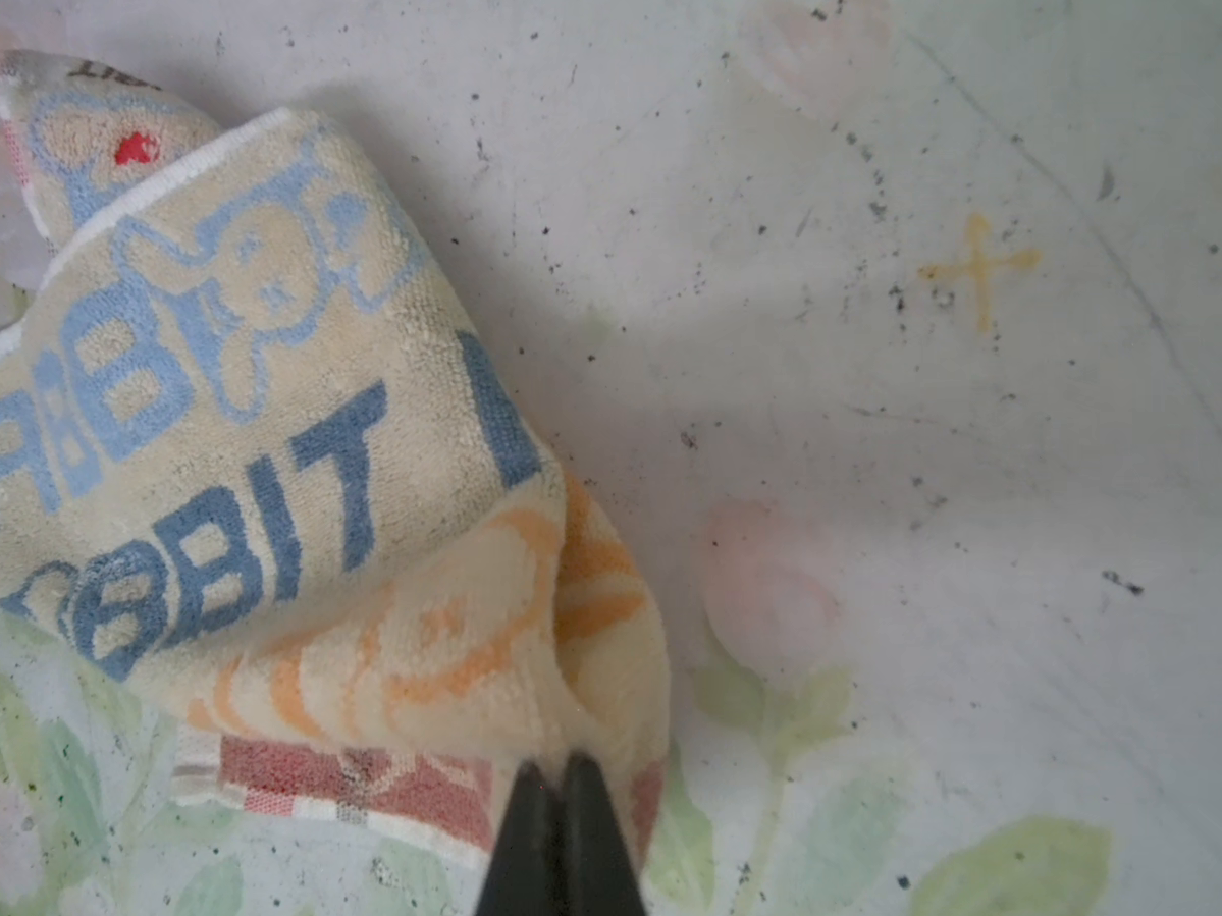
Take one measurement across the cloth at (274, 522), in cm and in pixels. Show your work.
Physical size: about 14.0 cm
Opposite edges: (143, 694), (452, 290)
Apparent size = sqrt((452 - 143)^2 + (694 - 290)^2) = 509 px
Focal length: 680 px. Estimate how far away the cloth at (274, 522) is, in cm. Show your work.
Distance = focal length * physical size / apparent size = 680 * 14.0 / 509 = 18.7 cm
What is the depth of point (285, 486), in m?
0.19
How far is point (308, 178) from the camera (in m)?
0.18
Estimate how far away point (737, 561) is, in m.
0.18
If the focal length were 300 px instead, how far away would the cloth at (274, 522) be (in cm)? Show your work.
Distance = focal length * physical size / apparent size = 300 * 14.0 / 509 = 8.3 cm
